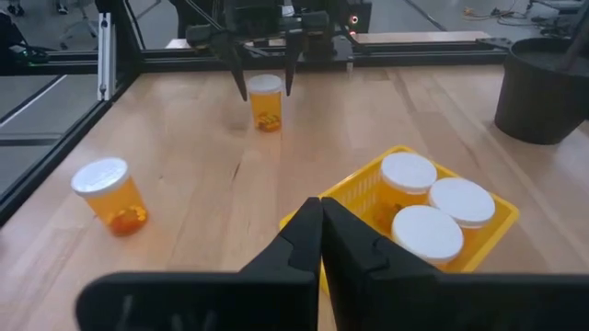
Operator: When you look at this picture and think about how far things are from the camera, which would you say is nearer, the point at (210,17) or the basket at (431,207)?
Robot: basket at (431,207)
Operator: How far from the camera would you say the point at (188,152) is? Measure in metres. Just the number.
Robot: 0.391
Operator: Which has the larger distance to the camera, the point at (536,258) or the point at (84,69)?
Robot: point at (84,69)
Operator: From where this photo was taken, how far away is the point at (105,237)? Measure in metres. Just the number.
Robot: 0.293
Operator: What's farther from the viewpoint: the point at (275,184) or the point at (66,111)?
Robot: point at (66,111)
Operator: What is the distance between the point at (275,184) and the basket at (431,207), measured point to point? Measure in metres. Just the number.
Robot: 0.172
